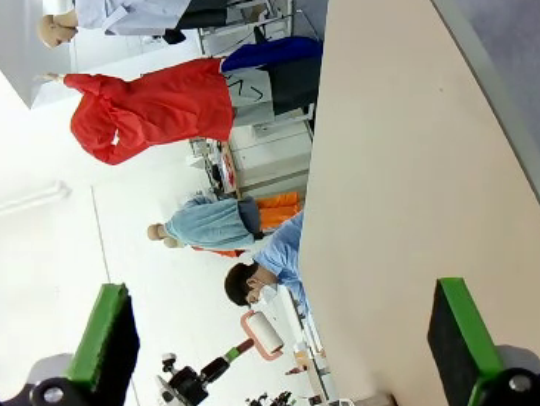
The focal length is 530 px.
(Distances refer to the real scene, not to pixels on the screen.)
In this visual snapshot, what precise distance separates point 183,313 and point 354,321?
435.1 centimetres

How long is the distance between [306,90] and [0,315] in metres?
3.753

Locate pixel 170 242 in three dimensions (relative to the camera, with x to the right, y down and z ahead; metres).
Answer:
(-0.867, 0.353, 4.612)

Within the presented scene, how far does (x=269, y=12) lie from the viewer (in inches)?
141.08

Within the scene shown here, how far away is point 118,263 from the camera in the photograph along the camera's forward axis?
5.097m

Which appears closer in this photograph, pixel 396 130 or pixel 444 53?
pixel 444 53

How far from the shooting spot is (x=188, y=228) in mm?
4275

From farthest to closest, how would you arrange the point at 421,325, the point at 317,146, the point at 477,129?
the point at 317,146 > the point at 421,325 > the point at 477,129

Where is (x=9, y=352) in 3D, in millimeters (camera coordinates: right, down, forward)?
(-2409, 1419, 4449)

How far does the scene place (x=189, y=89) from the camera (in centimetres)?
253.2

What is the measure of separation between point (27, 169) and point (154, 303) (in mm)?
1813

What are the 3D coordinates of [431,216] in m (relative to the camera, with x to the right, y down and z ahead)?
(0.121, 0.011, 0.391)

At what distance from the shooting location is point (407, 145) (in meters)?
0.396

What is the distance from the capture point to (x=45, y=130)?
4868mm

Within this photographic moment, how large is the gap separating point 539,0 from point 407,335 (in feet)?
3.631

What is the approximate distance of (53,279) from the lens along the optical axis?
4852 mm

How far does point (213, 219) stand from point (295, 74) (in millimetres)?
2008

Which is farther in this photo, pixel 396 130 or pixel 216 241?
pixel 216 241

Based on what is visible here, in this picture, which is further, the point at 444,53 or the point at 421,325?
the point at 421,325

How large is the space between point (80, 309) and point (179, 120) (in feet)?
9.769

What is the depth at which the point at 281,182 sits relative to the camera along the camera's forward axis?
181.81 inches

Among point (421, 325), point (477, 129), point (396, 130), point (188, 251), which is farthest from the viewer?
point (188, 251)

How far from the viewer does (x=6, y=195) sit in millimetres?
4924
